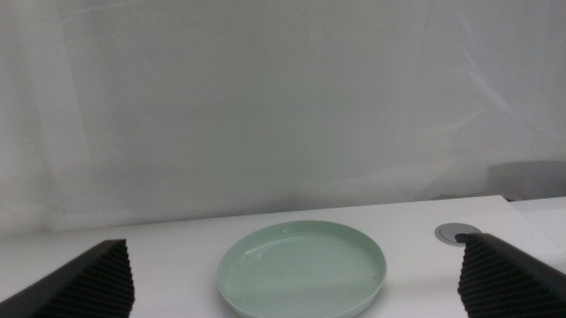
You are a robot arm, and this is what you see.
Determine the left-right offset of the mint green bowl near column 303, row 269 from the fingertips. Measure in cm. 1.8 centimeters right.
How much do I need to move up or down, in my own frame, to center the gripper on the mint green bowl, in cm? 20.3 centimeters down.
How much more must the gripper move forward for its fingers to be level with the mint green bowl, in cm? 28.7 centimeters.
